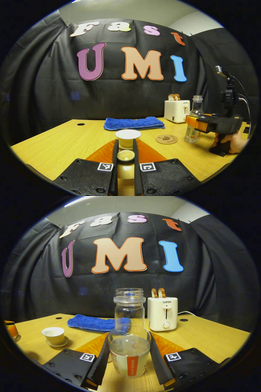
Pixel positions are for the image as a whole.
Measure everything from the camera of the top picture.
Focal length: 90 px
The wooden table at (x=60, y=144) is how far from the camera? -> 0.207 metres.
How far from the camera would you say the folded blue towel at (x=133, y=123) is? -> 0.457 metres.
Tell me which of the bottle at (x=191, y=134) and the round cork coaster at (x=166, y=139) sits nearer to the lens. -> The bottle.
For pixel (x=184, y=79) and pixel (x=112, y=158), which is farther from the camera? -> Pixel (x=184, y=79).
How far is the bottle at (x=191, y=134) located from the round cork coaster at (x=166, y=139)? -> 0.106 metres.
